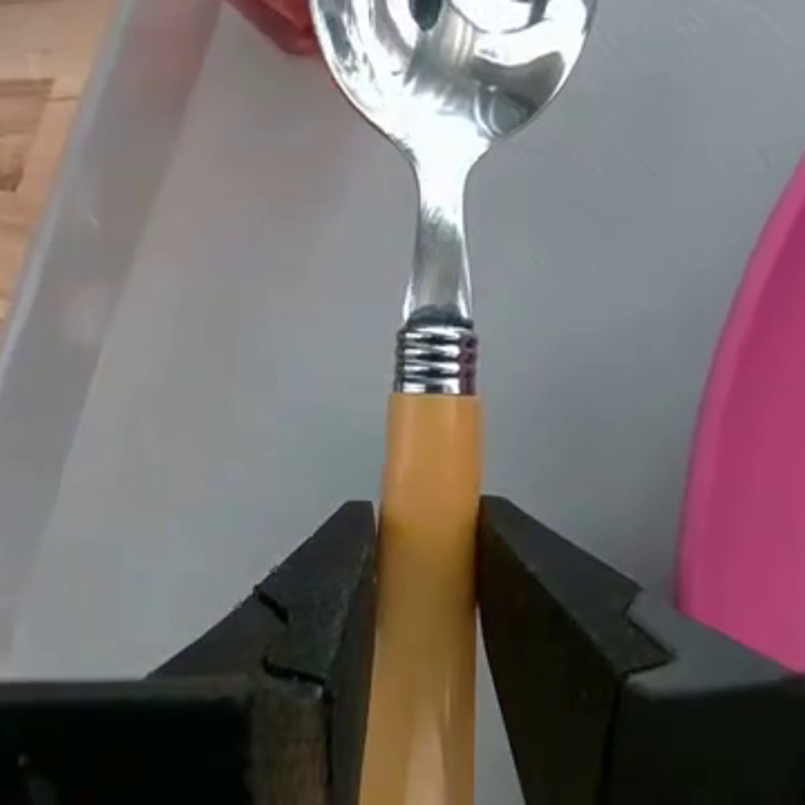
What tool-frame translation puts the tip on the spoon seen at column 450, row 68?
right: 0.2 cm, up: 6.4 cm, forward: 1.9 cm
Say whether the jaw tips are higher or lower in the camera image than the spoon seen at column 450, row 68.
lower
